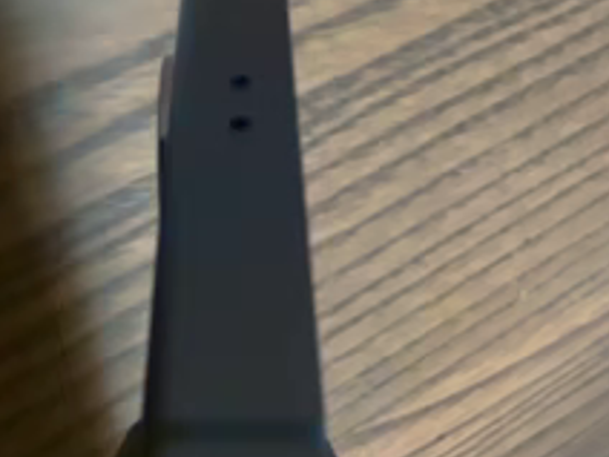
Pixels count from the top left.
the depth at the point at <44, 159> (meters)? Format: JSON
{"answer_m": 0.118}
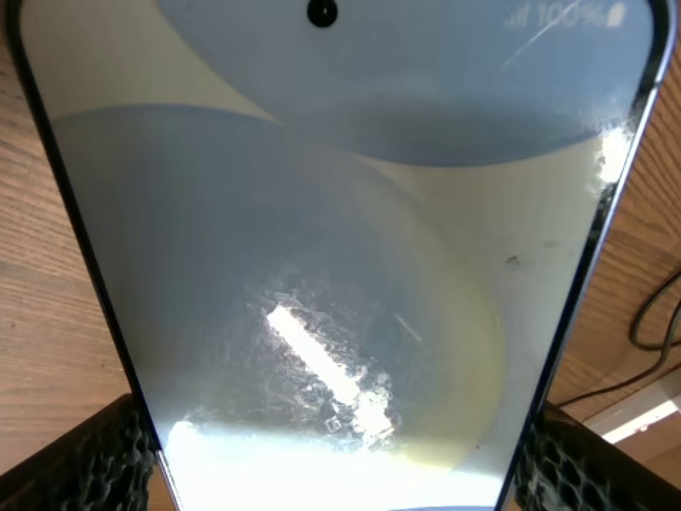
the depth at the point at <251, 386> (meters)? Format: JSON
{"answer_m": 0.082}
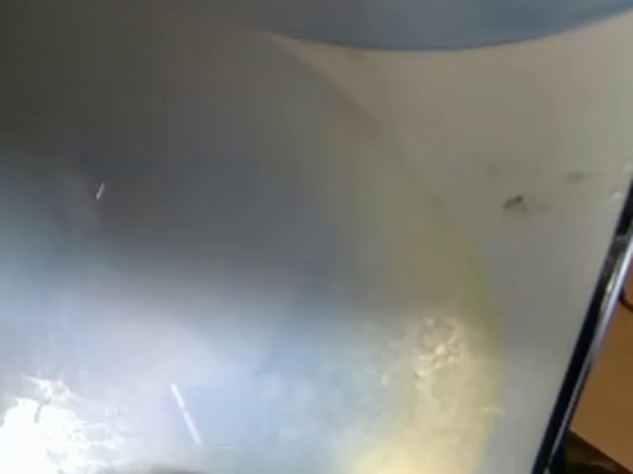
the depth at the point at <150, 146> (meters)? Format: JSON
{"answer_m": 0.065}
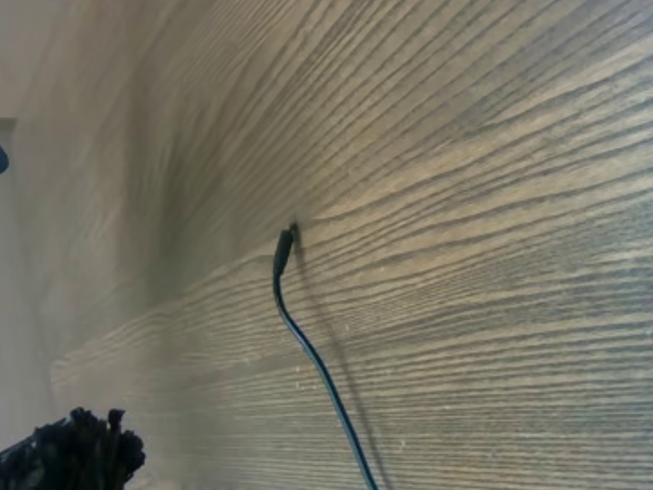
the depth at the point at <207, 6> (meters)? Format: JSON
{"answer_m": 0.435}
